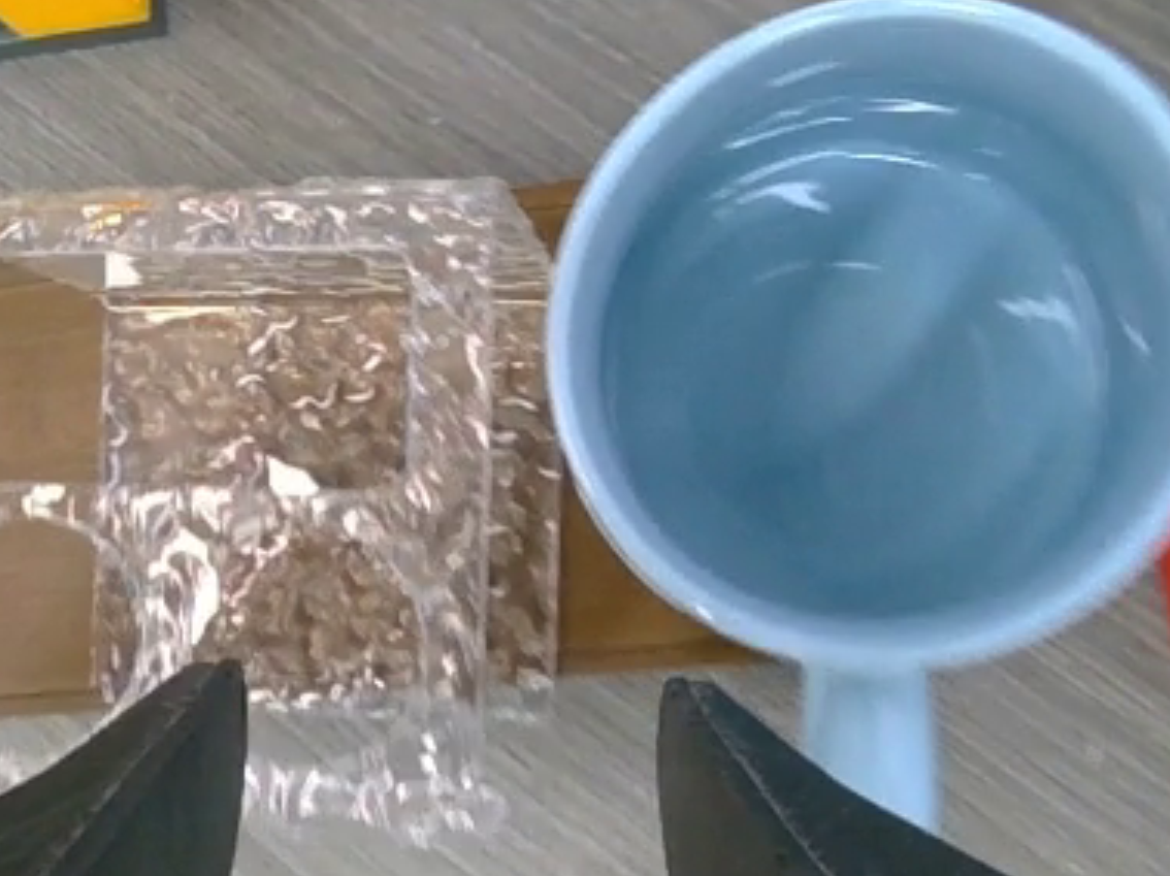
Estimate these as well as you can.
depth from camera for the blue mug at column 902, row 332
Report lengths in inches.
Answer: about 10.0in
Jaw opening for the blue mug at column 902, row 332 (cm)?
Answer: about 9.0cm
